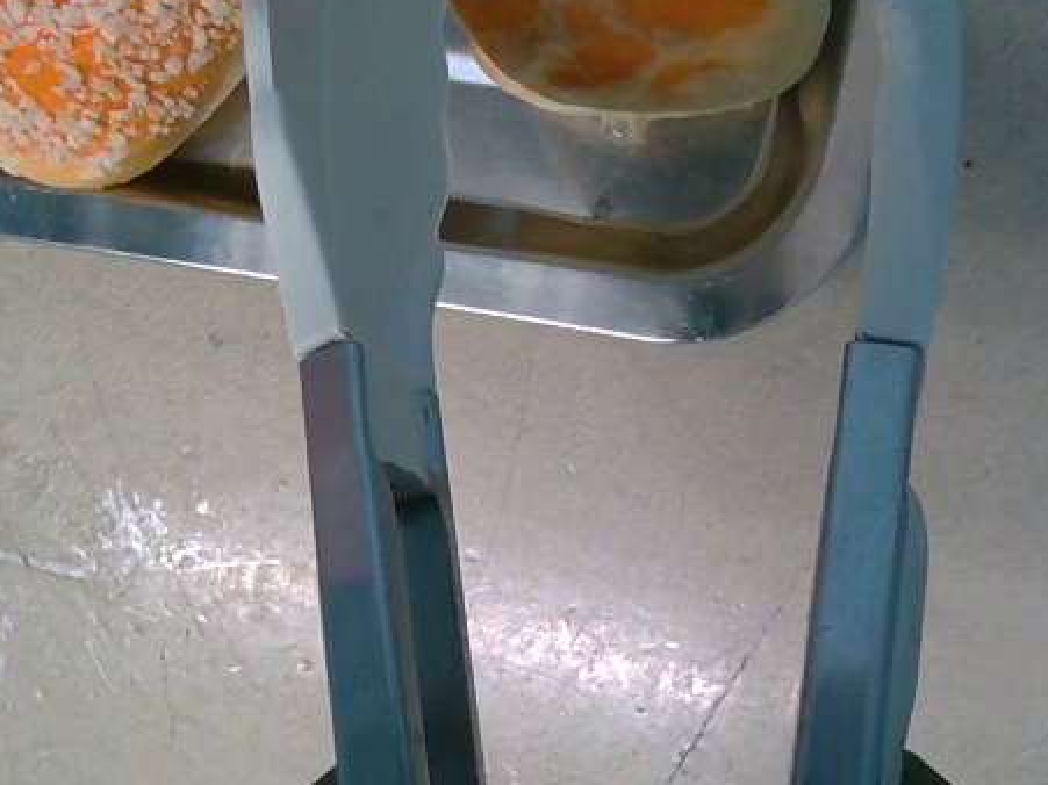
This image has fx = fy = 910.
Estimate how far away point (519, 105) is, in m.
0.170
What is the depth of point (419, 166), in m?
0.104
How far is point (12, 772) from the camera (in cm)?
23.1
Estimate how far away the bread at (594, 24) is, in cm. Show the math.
Physical size ~ 5.4 cm
Edge pixels: (465, 24), (826, 24)
Size in pixels = 826 - 465 = 361 px
Distance from the camera = focal length * physical size / size in pixels = 910 * 5.4 / 361 = 13.6 cm
